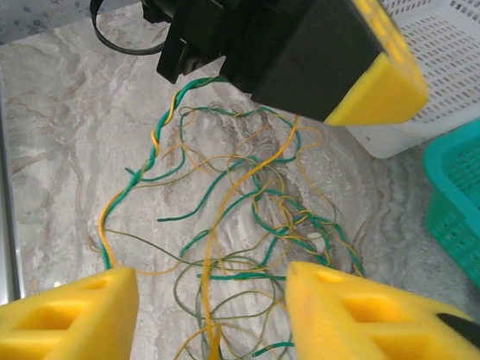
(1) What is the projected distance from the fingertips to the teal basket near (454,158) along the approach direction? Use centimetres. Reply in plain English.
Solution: Only counting the approach direction, the teal basket near (454,158) is forward of the fingertip plane by 18.7 centimetres.
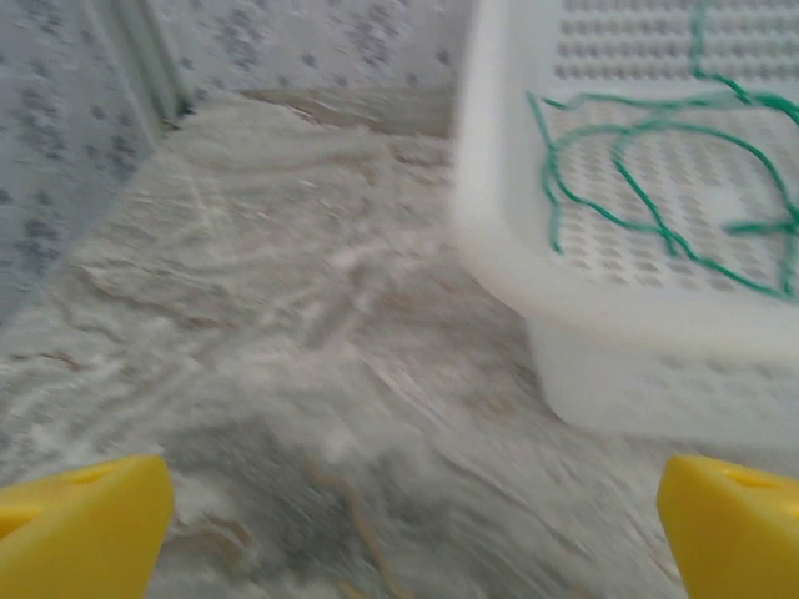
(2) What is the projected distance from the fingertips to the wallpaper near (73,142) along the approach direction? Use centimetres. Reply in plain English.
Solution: Only counting the approach direction, the wallpaper near (73,142) is forward of the fingertip plane by 30.7 centimetres.
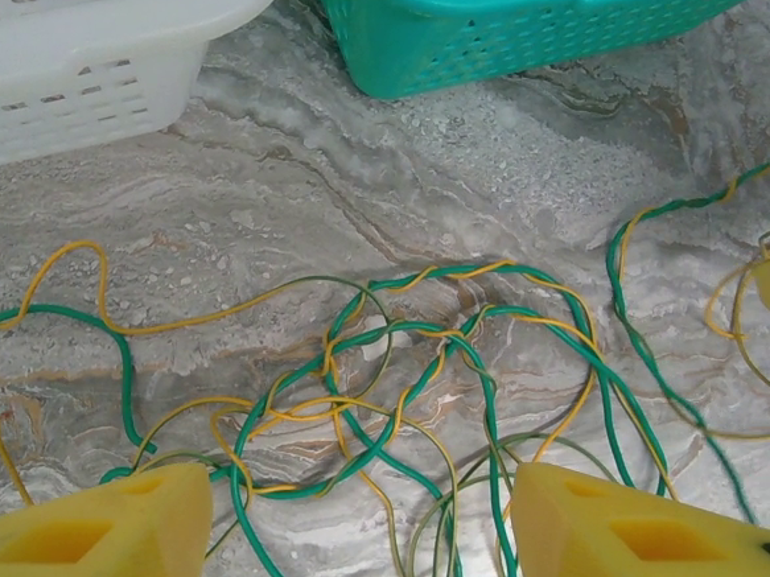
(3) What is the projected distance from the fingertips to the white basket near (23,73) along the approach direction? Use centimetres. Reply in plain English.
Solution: Only counting the approach direction, the white basket near (23,73) is forward of the fingertip plane by 4.6 centimetres.
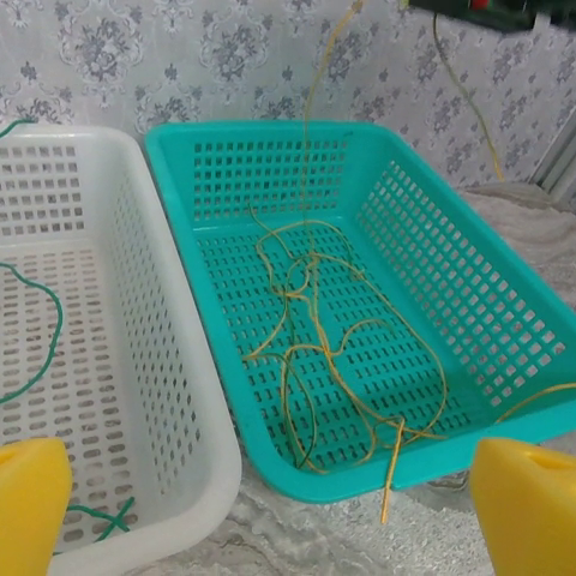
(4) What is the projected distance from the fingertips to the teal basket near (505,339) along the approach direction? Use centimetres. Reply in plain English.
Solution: Only counting the approach direction, the teal basket near (505,339) is forward of the fingertip plane by 25.5 centimetres.
